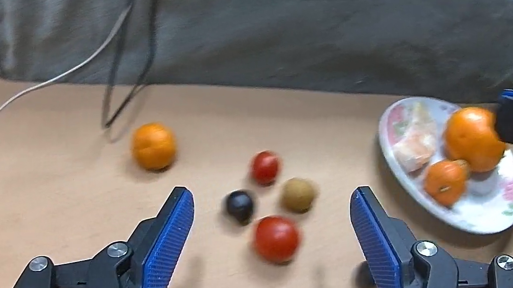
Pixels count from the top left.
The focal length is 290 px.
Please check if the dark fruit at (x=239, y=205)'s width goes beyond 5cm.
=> no
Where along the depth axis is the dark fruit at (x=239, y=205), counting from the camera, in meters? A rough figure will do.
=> The dark fruit at (x=239, y=205) sits about 0.19m away.
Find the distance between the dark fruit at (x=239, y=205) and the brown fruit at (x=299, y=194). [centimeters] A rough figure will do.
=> Roughly 4cm.
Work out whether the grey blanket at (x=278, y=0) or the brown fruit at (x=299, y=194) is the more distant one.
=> The grey blanket is the farther one.
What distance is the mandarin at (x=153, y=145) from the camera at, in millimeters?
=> Around 207mm.
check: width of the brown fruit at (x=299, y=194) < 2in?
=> yes
